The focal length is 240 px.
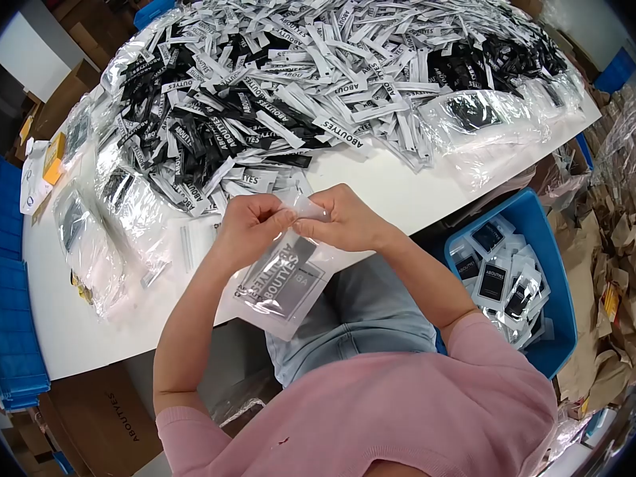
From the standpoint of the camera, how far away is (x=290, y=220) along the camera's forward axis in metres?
0.28

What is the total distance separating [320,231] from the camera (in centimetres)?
26.4

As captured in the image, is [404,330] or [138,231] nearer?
[138,231]

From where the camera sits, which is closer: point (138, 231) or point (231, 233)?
point (231, 233)

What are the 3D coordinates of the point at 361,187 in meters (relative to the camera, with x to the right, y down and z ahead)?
(0.079, -0.092, 0.432)

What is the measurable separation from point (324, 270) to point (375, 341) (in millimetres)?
213

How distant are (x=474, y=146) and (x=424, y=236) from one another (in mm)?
839

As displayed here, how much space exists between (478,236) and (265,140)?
0.66 m

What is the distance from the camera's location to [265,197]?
0.868 ft

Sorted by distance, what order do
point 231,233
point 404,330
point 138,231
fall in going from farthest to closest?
point 404,330 → point 138,231 → point 231,233

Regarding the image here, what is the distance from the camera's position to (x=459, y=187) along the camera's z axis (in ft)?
1.33

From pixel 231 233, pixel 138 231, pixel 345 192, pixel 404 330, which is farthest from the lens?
pixel 404 330

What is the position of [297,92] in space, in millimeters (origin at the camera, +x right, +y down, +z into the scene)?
(-42, -300, 434)

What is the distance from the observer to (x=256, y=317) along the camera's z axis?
347mm

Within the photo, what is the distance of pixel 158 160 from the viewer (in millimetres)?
424

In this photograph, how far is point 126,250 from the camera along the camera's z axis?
375mm

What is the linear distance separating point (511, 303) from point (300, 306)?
65.4cm

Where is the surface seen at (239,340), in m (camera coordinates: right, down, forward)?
(-0.362, 0.474, 1.023)

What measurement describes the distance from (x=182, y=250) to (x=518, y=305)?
893 mm

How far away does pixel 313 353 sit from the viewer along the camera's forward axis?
1.503 ft

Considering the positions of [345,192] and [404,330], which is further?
[404,330]

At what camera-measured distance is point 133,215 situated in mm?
381

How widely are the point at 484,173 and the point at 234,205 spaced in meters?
0.45
